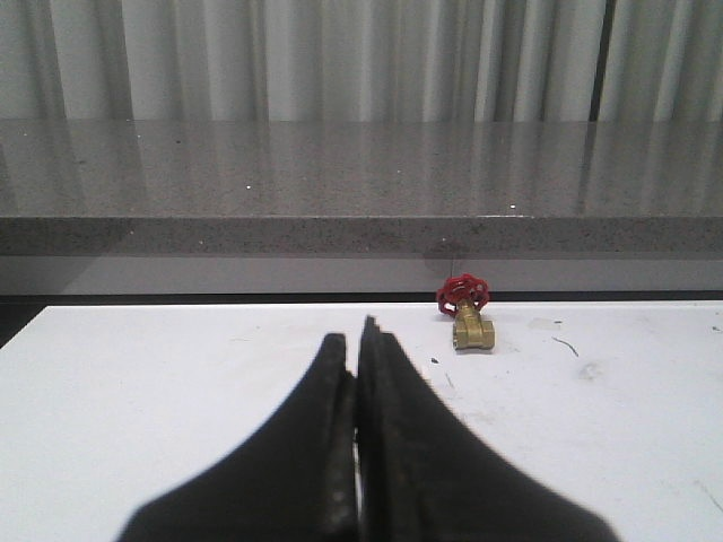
Give me the depth of the point at (321, 421).
~8.5cm
Need depth of the point at (372, 259) from the camera.
~57.5cm
Tell which is farther away: the point at (277, 400) or the point at (258, 103).
The point at (258, 103)
